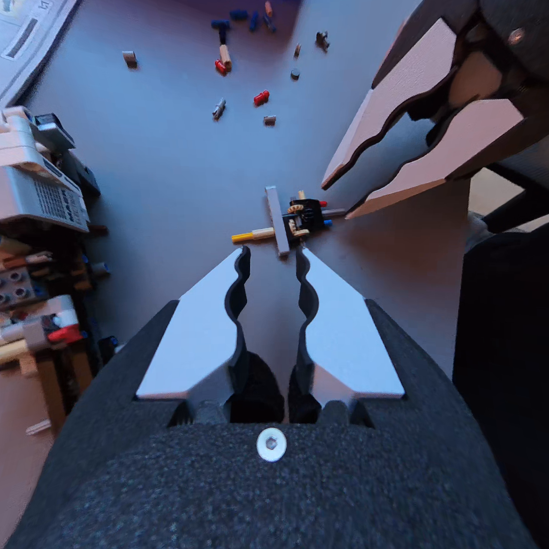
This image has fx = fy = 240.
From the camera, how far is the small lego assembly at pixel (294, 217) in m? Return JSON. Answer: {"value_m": 0.187}
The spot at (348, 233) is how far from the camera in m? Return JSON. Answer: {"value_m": 0.201}
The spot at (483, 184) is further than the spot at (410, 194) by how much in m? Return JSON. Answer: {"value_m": 1.020}
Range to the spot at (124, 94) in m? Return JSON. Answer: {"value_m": 0.191}
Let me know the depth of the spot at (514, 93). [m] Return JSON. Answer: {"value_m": 0.126}
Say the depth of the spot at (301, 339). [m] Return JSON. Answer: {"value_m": 0.079}
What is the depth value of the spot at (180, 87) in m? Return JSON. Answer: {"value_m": 0.201}
